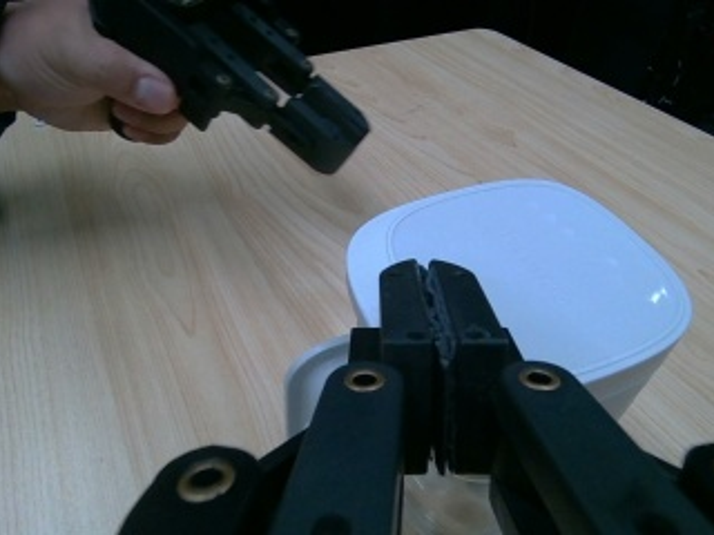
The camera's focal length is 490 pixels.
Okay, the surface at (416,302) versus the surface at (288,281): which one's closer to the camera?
The surface at (416,302).

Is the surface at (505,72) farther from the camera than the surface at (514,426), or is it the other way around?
The surface at (505,72) lies farther out.

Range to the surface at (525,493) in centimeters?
It's 6.6 cm away.

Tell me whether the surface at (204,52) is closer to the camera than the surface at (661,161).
yes

